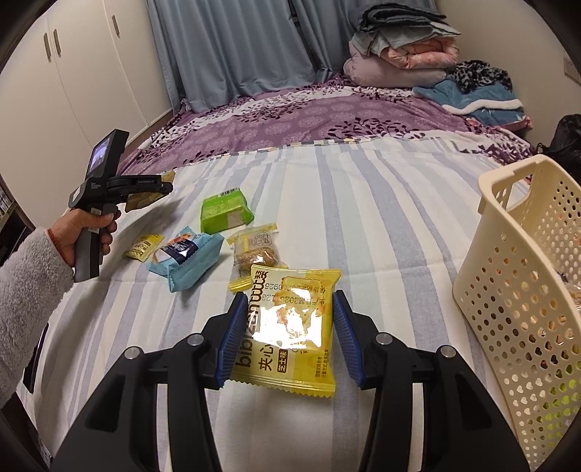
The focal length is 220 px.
Question: Treating the picture as a map oriented with north at the top, which is further south: the green packet located at x=227, y=210 or the yellow packet located at x=285, y=348?
Answer: the yellow packet

Question: If a wiper moved rightward across the whole photo, which would it pass later, the blue-edged packet located at x=184, y=259 or the yellow packet located at x=285, y=348?
Answer: the yellow packet

Question: Answer true or false: the yellow packet located at x=285, y=348 is to the right of the blue-edged packet located at x=184, y=259.
Answer: true

Question: Scanning the photo bottom row first and moving up, which gets encountered earlier, the yellow packet located at x=285, y=348 or the blue-edged packet located at x=184, y=259?
Answer: the yellow packet

Question: With +z pointing forward from the camera, does the green packet located at x=227, y=210 have the lesser z coordinate compared with the yellow packet located at x=285, y=348?
Answer: no

